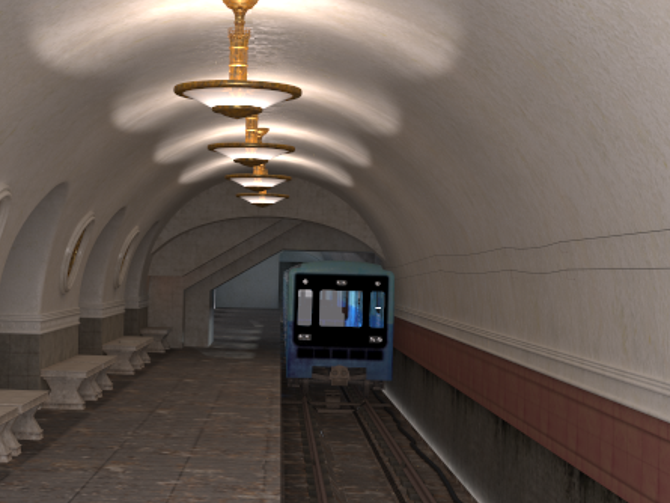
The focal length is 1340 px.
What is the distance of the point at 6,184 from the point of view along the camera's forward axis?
42.0ft

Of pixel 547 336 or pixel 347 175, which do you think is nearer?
pixel 547 336

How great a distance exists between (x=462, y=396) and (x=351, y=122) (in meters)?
4.47

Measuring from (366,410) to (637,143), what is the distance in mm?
19747

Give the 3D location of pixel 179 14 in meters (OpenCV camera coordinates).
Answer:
(-1.27, -1.94, 10.90)

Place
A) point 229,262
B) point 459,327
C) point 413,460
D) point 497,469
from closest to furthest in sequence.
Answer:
point 497,469 < point 459,327 < point 413,460 < point 229,262

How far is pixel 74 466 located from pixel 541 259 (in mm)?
4695

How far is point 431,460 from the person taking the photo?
21102mm

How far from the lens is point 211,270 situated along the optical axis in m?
31.2

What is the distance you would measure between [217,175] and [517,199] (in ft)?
51.0

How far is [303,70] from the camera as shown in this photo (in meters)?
14.0

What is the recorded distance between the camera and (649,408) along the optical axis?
9.14 metres

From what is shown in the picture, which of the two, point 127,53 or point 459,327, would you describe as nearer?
point 127,53

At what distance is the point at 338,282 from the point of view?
27274 mm

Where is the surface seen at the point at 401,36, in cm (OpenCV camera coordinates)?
(51, -169, 1066)

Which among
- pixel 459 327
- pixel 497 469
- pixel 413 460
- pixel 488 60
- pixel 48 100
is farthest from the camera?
pixel 413 460

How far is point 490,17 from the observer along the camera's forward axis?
28.3 feet

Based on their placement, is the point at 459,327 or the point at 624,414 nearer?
the point at 624,414

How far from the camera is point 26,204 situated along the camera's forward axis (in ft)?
46.5

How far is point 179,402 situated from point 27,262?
3072mm

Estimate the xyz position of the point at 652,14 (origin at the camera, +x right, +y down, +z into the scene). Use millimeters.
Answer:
(1497, -1124, 6522)

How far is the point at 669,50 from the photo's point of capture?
21.9ft

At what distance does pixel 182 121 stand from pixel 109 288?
22.9ft
